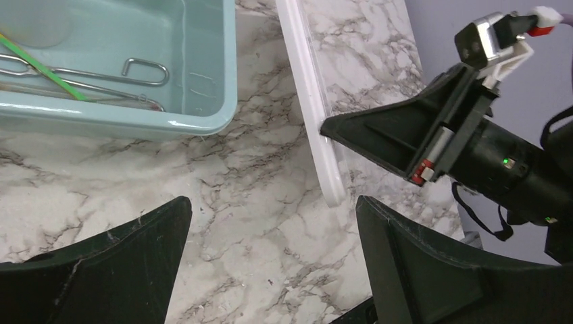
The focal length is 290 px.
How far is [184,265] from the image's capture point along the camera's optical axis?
0.34 meters

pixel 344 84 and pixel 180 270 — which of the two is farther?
pixel 344 84

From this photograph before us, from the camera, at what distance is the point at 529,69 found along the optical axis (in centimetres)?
56.4

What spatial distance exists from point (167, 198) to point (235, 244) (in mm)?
101

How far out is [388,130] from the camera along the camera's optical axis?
0.794ft

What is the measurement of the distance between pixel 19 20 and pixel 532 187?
0.46 metres

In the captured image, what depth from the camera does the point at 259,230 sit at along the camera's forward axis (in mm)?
395

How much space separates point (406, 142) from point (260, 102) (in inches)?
9.63

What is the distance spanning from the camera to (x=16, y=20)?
10.23 inches

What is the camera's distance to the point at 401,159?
0.786 ft

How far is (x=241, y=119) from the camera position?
1.338ft

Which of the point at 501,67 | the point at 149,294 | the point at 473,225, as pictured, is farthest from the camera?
the point at 473,225

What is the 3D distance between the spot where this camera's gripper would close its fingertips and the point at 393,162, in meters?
0.13

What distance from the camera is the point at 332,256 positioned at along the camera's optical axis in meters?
0.46

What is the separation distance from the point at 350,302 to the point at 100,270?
1.489 ft

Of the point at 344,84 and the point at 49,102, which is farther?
the point at 344,84

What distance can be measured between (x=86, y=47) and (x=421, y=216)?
0.62m

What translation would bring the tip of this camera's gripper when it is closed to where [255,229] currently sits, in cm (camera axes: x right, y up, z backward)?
(-3.9, -6.7, -24.3)

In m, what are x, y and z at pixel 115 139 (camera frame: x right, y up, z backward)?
(-0.189, 0.028, -0.317)

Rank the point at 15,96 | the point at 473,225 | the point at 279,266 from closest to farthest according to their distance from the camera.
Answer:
the point at 15,96, the point at 279,266, the point at 473,225

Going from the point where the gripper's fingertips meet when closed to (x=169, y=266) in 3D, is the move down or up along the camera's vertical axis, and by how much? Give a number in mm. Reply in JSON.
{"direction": "down", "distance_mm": 23}

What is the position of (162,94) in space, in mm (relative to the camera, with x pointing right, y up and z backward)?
(-152, 85, -350)

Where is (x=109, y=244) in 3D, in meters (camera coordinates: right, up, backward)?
(-0.052, -0.023, -0.084)

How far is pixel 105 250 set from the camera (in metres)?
0.08

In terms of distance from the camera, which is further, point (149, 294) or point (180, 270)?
point (180, 270)

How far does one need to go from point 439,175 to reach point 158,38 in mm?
350

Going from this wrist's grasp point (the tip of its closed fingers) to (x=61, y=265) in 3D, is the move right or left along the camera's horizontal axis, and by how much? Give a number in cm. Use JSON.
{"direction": "left", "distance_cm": 4.2}
